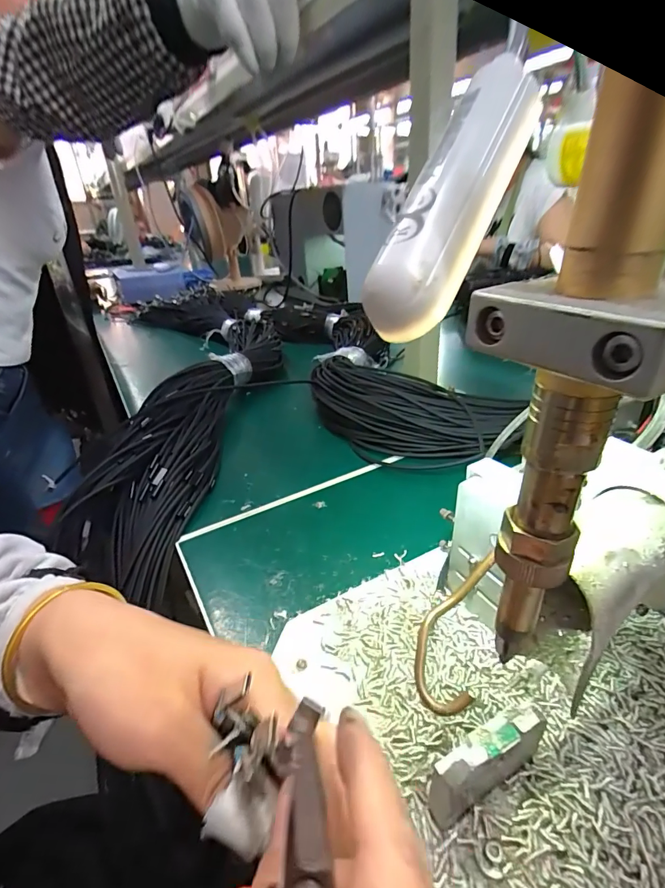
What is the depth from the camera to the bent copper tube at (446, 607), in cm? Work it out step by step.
Edges: (477, 562), (452, 716)
True size parallel to the image plane ≈ 5.9 cm
Apparent size = √((477 − 452)² + (716 − 562)²) = 156 px
Focal length ≈ 420 px
Distance = focal length × true size / apparent size = 420 × 5.9 / 156 = 15.9 cm
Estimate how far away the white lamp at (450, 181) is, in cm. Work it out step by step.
Edges: (524, 68), (383, 340)
True size parallel to the image plane ≈ 8.1 cm
Apparent size = √((524 − 383)² + (340 − 68)²) = 306 px
Distance = focal length × true size / apparent size = 420 × 8.1 / 306 = 11.1 cm
